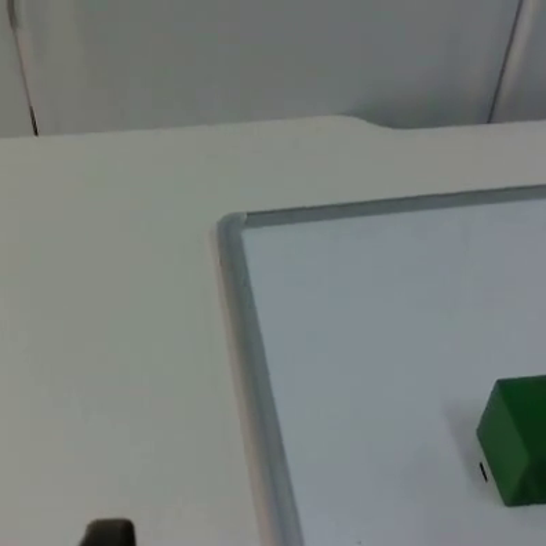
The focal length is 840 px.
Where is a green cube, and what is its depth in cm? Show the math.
Pixel: (535, 426)
Edges: (534, 377), (534, 502)
Apparent size = 502 − 377 = 125 px
True size ≈ 6.6 cm
Depth = focal length × true size / apparent size = 840 × 6.6 / 125 = 44.4 cm
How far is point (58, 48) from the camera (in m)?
0.658
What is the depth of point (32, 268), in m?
0.605
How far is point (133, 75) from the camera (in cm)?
68.1
